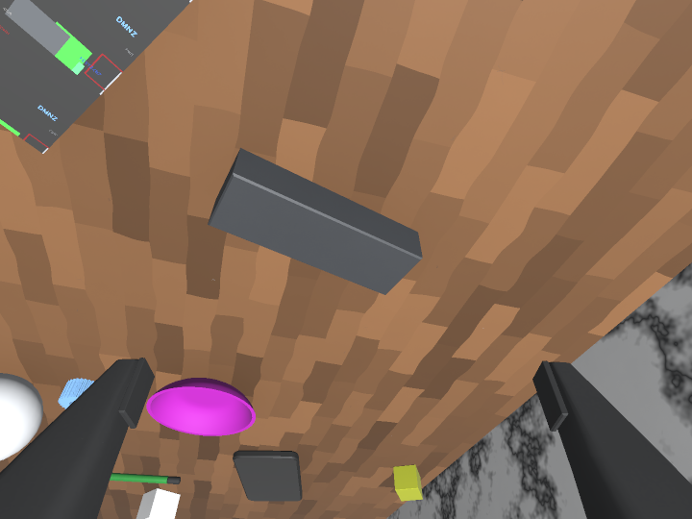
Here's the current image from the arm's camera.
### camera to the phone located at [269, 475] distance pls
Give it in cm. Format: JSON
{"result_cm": 50}

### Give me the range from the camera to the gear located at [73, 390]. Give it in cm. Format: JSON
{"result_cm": 36}

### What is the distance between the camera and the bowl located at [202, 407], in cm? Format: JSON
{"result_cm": 40}

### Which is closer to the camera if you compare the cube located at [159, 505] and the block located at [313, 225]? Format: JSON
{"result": "block"}

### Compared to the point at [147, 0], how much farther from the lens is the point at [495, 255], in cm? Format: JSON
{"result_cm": 11}

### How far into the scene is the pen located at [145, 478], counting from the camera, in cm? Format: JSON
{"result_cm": 52}

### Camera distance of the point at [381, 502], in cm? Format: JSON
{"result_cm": 60}

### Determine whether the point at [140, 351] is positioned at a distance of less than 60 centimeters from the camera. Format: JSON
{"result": true}

